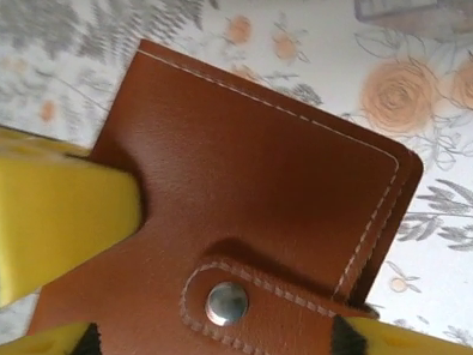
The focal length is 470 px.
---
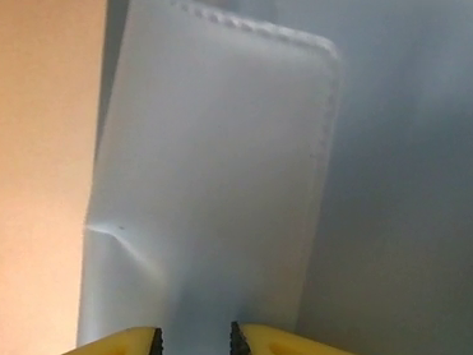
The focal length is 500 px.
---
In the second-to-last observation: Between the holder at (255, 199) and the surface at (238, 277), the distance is 19 millimeters.
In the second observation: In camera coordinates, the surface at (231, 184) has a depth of 90 millimeters.
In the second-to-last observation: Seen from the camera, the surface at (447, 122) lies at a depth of 249 millimeters.
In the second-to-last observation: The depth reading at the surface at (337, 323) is 92 millimeters.
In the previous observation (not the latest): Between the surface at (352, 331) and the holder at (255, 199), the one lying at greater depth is the holder at (255, 199).
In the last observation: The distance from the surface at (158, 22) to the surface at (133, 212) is 36 millimeters.
